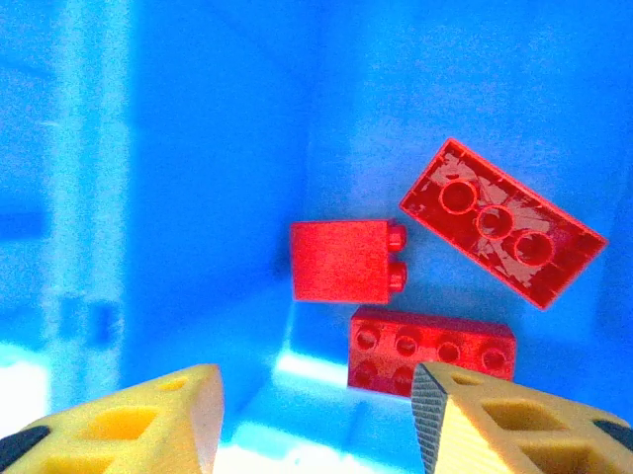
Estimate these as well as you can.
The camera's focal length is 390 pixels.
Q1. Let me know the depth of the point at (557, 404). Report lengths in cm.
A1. ~6.8 cm

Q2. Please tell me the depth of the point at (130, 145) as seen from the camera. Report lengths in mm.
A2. ~83 mm

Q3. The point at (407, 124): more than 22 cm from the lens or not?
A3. no

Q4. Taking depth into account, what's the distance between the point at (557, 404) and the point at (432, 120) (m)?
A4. ~0.127 m

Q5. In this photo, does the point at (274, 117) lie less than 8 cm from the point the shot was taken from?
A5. no

